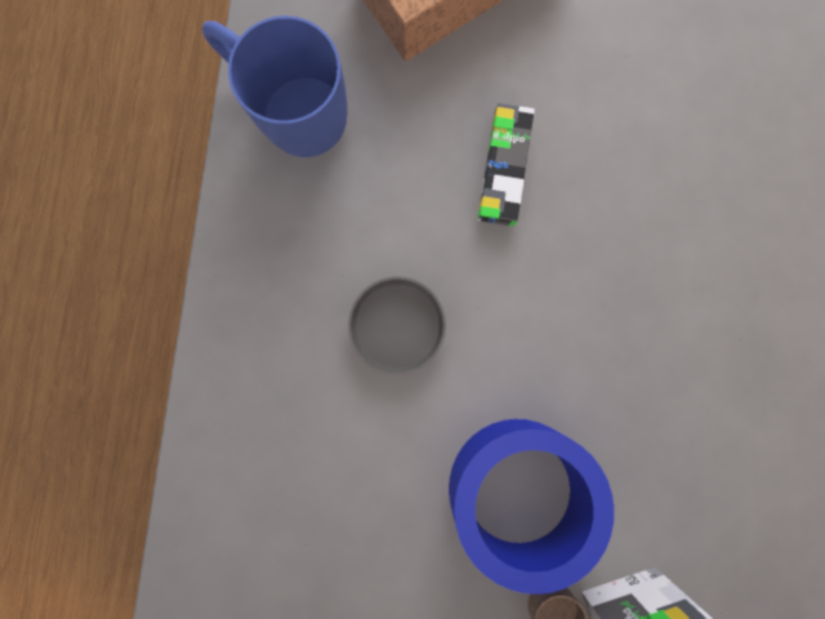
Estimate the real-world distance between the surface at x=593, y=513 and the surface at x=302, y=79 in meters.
Approximately 0.376 meters
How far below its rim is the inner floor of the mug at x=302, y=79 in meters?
Approximately 0.065 meters
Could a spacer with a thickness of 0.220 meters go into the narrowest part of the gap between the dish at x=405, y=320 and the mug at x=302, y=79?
No
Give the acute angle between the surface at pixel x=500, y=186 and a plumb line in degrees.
Approximately 90 deg
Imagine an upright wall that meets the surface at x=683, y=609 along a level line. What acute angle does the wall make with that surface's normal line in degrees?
Approximately 90 deg
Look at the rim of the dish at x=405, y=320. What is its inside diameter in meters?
Approximately 0.067 meters
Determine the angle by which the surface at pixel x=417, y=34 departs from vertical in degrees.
Approximately 0 deg
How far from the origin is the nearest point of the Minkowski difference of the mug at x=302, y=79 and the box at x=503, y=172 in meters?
Approximately 0.109 meters
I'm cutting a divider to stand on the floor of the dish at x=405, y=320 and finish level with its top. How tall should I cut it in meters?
Approximately 0.012 meters
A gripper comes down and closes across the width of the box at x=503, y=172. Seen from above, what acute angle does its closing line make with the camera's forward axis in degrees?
Approximately 81 deg
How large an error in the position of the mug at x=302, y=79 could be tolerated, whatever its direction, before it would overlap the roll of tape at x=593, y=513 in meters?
Approximately 0.238 meters
